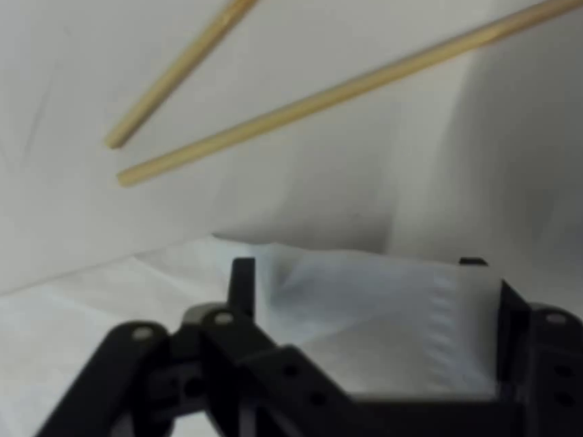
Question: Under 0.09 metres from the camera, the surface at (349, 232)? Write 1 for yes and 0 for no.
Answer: 0

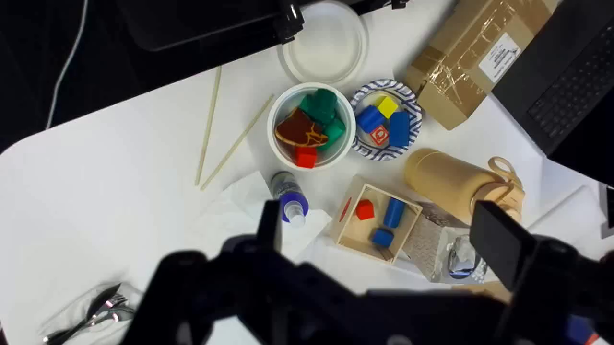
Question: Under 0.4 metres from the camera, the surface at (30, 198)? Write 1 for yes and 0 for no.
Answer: 0

